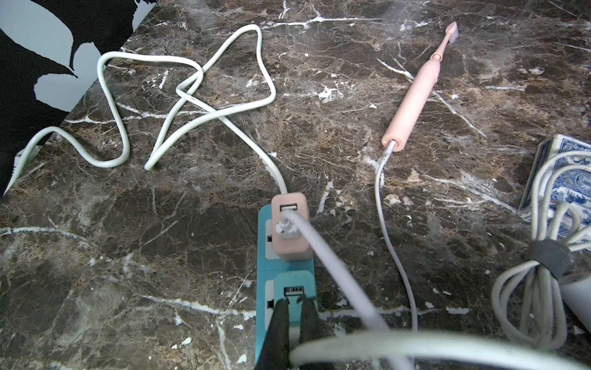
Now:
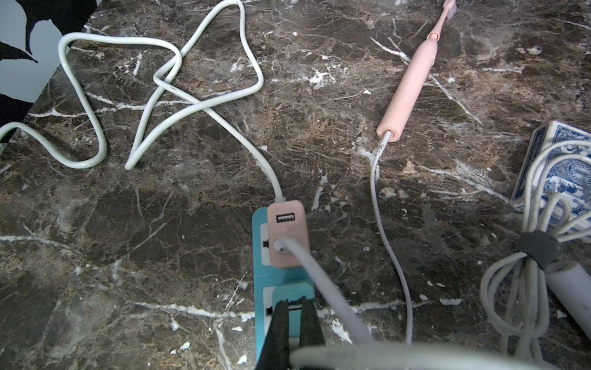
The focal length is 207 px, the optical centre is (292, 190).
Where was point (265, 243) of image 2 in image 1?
[269, 238]
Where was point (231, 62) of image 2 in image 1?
[247, 78]
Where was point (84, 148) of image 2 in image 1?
[110, 150]
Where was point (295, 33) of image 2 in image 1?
[306, 54]
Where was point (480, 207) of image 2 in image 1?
[486, 217]
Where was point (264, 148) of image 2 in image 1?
[274, 154]
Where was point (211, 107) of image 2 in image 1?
[227, 116]
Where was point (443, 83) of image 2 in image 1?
[447, 99]
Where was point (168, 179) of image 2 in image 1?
[183, 180]
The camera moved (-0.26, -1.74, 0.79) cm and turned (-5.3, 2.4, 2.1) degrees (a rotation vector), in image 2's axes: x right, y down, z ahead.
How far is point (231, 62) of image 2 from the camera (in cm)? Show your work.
In image 1: (247, 78)
Lens distortion: small, but non-square pixels can throw off triangulation
Depth by eye: about 29.0 cm
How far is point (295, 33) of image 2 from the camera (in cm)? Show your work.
In image 1: (306, 54)
Lens distortion: small, but non-square pixels can throw off triangulation
Depth by eye: about 29.7 cm
